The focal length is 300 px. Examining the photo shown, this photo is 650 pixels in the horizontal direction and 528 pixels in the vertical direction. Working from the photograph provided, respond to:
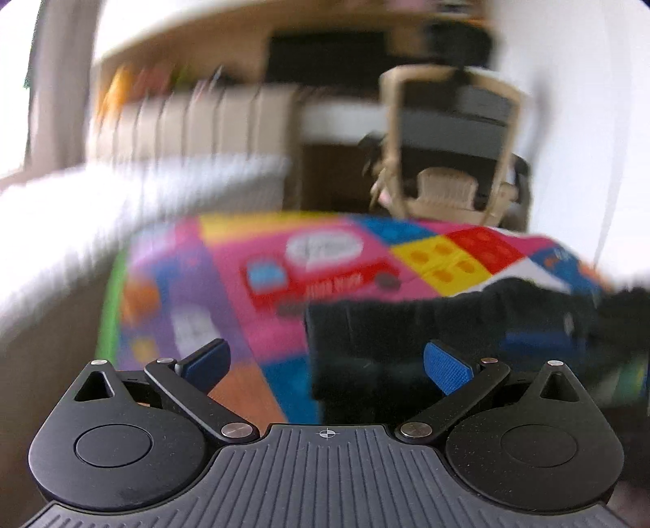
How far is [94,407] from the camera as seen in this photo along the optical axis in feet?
0.187

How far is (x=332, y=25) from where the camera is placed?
4.093 ft

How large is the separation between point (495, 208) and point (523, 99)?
1.243 ft

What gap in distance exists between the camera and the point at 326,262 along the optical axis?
0.316 m

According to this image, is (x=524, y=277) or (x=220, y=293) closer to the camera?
(x=220, y=293)

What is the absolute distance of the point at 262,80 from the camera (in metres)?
1.412

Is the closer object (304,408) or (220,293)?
(304,408)

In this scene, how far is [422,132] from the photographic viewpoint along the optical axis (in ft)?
2.928

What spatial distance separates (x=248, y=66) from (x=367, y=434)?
1.990 m

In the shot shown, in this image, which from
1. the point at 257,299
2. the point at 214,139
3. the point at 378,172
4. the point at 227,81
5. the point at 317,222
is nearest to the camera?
the point at 257,299

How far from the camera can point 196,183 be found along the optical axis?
28.93 inches

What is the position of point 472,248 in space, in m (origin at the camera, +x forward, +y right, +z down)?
(0.358, 0.184, -0.029)

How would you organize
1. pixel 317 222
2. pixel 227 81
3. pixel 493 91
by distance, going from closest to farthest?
pixel 317 222, pixel 493 91, pixel 227 81

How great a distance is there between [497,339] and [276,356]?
0.512 ft

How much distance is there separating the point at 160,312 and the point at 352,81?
1.525 metres

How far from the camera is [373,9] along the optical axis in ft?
3.862

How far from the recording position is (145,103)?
4.002ft

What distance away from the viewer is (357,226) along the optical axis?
38.7 centimetres

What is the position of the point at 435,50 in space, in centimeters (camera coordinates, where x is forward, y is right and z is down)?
(69.1, 31.8, -64.8)

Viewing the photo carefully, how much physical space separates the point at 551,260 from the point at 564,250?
0.060 metres

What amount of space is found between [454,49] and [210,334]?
899mm

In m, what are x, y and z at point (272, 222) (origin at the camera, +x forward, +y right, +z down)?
(0.387, -0.070, -0.062)

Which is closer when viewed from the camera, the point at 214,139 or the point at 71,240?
the point at 71,240
